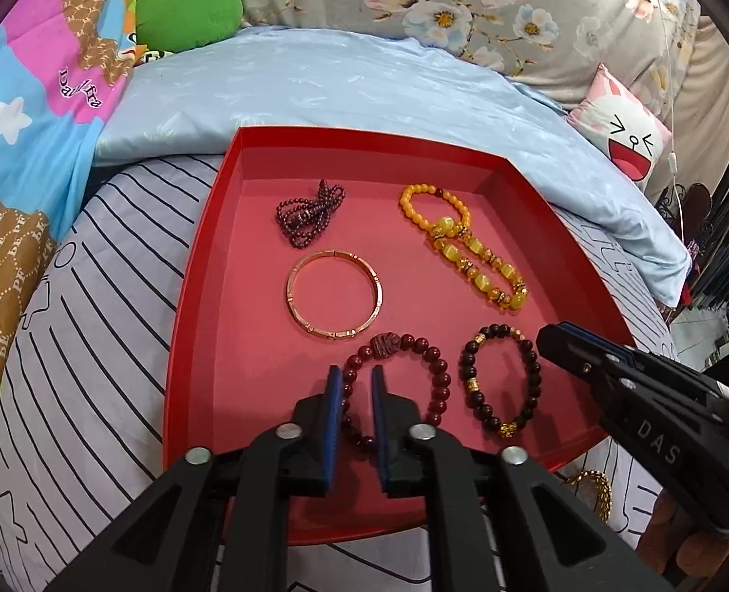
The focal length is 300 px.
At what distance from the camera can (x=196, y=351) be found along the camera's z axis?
4.24 inches

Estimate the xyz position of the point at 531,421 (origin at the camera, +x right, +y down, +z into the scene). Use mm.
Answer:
(97, 72, 143)

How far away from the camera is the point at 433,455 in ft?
0.22

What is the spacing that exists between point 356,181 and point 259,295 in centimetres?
13.5

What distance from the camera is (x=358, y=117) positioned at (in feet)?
0.85

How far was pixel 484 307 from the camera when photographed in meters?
0.19

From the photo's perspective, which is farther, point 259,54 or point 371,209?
point 259,54

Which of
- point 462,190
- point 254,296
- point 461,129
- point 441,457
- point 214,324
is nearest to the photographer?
point 441,457

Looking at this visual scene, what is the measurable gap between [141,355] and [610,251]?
48.8 centimetres

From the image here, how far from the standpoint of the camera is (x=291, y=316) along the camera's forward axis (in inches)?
6.20

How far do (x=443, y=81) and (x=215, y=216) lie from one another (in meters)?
0.59

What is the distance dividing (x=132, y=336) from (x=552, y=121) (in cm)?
98.3

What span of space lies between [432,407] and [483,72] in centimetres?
98.4

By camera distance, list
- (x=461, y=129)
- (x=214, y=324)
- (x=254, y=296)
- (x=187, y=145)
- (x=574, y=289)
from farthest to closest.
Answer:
1. (x=461, y=129)
2. (x=187, y=145)
3. (x=574, y=289)
4. (x=254, y=296)
5. (x=214, y=324)

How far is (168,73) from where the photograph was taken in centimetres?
30.3

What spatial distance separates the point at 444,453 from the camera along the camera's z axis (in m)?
0.07

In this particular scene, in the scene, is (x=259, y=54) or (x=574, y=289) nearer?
(x=574, y=289)

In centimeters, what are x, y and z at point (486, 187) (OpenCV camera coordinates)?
(12.3, -10.8, 26.9)

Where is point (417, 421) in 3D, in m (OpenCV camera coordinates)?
(0.016, 0.038, 0.084)

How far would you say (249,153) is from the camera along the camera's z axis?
0.20 m

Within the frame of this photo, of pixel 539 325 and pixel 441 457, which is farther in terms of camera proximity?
pixel 539 325

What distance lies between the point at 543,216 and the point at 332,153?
0.584 ft

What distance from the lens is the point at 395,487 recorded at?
0.06 metres
